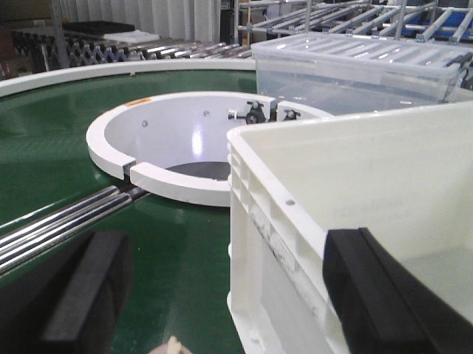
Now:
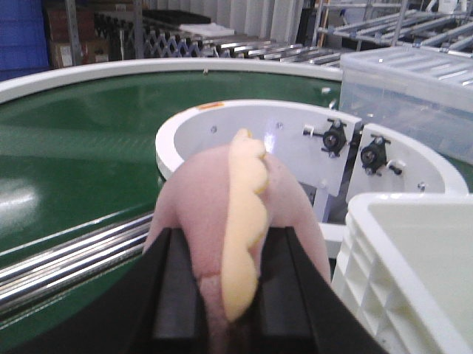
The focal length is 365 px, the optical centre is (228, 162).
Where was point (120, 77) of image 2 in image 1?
[46, 88]
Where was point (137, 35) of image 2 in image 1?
[59, 49]
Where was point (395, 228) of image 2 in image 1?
[263, 147]
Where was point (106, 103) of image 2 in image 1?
[33, 112]
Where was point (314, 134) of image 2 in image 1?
[238, 117]
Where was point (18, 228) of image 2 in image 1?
out of view
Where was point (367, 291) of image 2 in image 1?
[242, 188]
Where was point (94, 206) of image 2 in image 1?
[32, 200]
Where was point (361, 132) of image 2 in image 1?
[276, 110]
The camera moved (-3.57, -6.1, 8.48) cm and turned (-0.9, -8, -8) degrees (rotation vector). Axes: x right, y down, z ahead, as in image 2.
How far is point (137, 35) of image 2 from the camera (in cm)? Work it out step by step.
Same point in image 1: (59, 49)
Lens distortion: small
With the camera's turn undone = (59, 49) rotated by (0.9, 8, 8) degrees = (133, 30)
Disparity in y = 30 - 35 = -5 px, too small to triangulate
Estimated depth: about 231.6 cm
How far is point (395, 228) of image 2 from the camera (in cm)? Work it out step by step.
Same point in image 1: (263, 147)
Lens distortion: small
With the camera's turn undone = (263, 147) rotated by (0.9, 8, 8) degrees = (318, 150)
Disparity in y = 150 - 228 = -78 px
Pixels from centre = 150 - 162 = -12 px
Depth = (focal length * move down - pixels from centre * move ahead) / disparity = (365 * (-6.1) - (-12) * 8.48) / (-78) = (-2226.5 - (-101.76)) / (-78) = -2124.74 / (-78) = 27.2 cm
